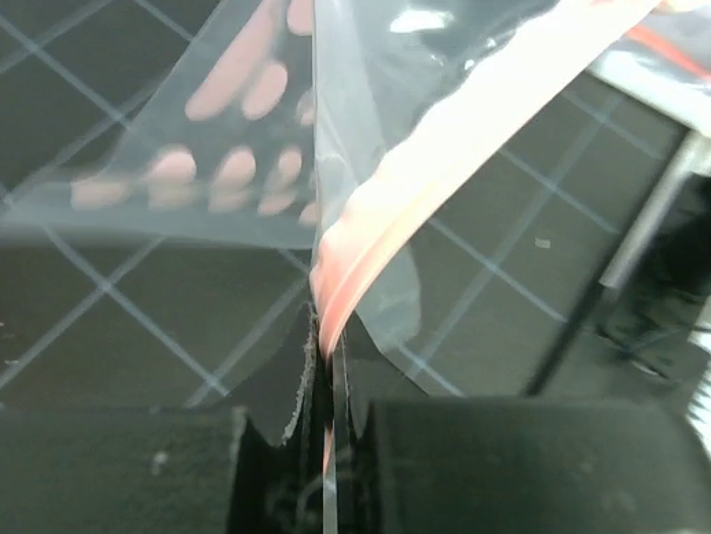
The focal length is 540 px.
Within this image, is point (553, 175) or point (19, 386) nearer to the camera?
point (19, 386)

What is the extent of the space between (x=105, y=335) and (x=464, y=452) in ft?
1.307

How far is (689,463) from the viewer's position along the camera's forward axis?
0.111ft

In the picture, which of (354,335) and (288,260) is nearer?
(354,335)

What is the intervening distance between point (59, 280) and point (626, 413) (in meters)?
0.429

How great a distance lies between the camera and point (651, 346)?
0.434 m

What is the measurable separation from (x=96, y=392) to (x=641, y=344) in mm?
411

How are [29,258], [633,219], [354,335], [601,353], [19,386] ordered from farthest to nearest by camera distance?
[633,219] > [601,353] > [29,258] > [19,386] > [354,335]

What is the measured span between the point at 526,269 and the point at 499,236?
0.115 feet

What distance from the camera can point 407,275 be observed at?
1.430 feet

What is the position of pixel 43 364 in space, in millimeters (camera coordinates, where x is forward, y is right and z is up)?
(370, -218, -68)

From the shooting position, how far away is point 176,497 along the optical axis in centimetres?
3.1

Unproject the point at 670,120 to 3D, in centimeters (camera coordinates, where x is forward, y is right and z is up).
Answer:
(54.0, 31.5, 14.7)

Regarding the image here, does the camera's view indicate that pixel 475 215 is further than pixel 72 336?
Yes

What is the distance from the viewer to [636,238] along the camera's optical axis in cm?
47.5

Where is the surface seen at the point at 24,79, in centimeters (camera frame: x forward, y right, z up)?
(45.0, -28.7, 16.2)

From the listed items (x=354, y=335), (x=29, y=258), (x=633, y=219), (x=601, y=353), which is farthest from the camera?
(x=633, y=219)

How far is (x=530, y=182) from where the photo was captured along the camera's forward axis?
48.7 centimetres

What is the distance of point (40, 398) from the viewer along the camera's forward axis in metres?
0.362

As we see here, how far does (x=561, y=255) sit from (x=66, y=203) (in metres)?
0.408

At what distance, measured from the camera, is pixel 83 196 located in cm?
41.9

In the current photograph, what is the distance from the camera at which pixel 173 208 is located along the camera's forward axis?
429mm

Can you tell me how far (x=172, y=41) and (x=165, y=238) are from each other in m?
0.200
